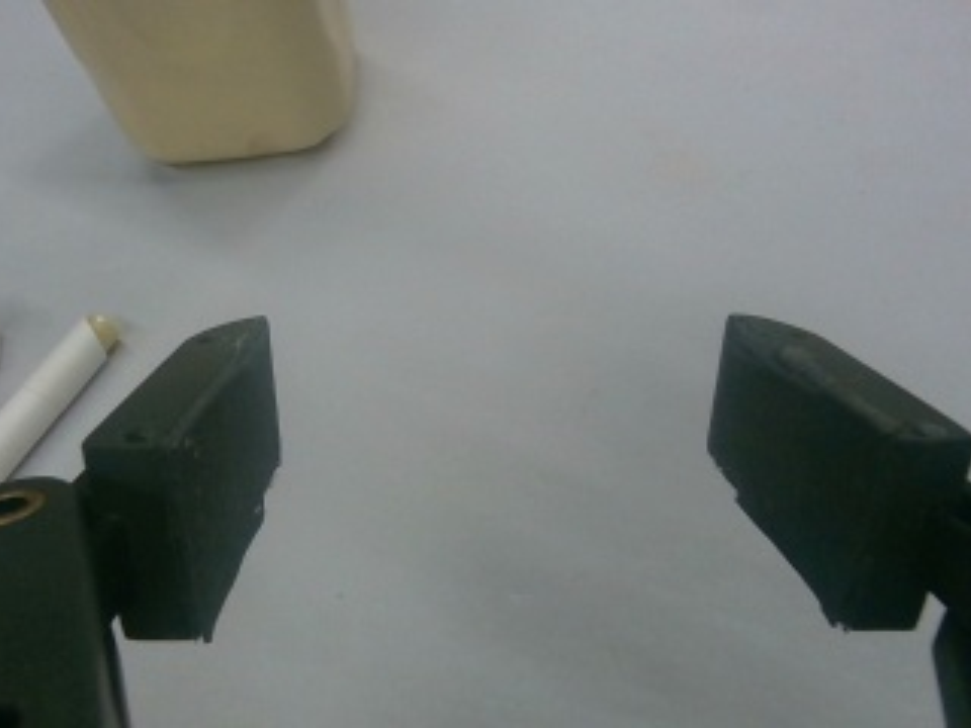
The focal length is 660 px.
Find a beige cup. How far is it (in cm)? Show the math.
Location: (223, 74)
Edges: (95, 81), (353, 81)
Span in pixels = 353 - 95 = 258 px
True span ~ 8.3 cm
Distance from the camera = focal length * true span / span in pixels = 660 * 8.3 / 258 = 21.2 cm
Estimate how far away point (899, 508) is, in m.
0.07
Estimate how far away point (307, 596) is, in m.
0.15
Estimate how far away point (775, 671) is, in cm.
13.8
